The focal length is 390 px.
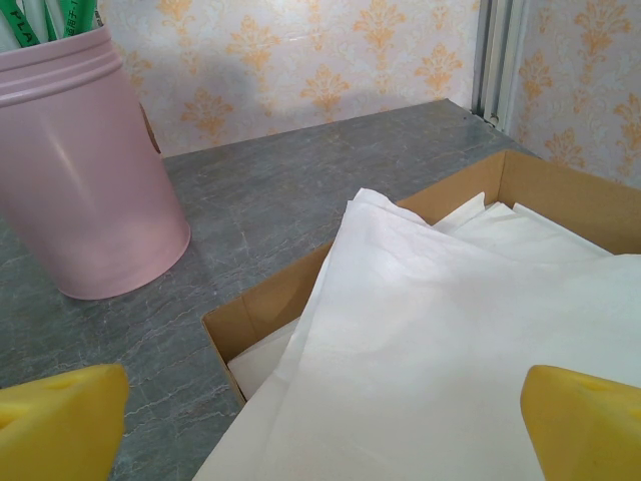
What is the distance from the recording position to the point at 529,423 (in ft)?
0.30

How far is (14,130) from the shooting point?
202 millimetres

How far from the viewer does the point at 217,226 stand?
1.074ft

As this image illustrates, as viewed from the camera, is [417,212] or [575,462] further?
[417,212]

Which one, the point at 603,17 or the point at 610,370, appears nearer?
the point at 610,370

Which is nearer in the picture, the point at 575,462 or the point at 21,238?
the point at 575,462

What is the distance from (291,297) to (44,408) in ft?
0.43

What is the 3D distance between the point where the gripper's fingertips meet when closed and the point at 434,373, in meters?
0.09

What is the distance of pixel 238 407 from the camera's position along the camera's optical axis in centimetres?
19.5

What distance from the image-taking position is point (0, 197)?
0.23 metres

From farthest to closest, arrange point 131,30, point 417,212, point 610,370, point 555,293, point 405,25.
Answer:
point 405,25, point 131,30, point 417,212, point 555,293, point 610,370

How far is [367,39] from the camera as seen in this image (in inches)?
17.59

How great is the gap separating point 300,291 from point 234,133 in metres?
0.33

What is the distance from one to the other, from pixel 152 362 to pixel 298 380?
4.42 inches

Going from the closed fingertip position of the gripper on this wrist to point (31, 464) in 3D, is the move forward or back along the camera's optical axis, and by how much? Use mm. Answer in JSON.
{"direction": "back", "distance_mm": 29}

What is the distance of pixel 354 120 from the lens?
475 millimetres

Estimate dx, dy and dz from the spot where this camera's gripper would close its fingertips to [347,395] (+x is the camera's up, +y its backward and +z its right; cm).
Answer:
(-2.8, -6.3, 0.9)

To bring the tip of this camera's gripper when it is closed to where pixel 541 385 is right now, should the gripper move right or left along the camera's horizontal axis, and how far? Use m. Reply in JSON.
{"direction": "right", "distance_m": 0.047}

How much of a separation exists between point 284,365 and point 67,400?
104 millimetres

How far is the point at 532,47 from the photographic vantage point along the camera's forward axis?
1.396ft

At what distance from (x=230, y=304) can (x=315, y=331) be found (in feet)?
0.13

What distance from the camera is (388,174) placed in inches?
14.22

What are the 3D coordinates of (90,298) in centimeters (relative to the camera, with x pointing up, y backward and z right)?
(-4.3, -27.3, -16.4)

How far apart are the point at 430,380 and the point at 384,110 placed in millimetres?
403

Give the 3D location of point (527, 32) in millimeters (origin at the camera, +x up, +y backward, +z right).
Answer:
(225, -427, 223)

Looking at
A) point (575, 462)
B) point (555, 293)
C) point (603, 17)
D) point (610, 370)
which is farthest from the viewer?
point (603, 17)

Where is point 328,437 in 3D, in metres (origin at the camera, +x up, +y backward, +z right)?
(-0.072, -0.140, 0.001)
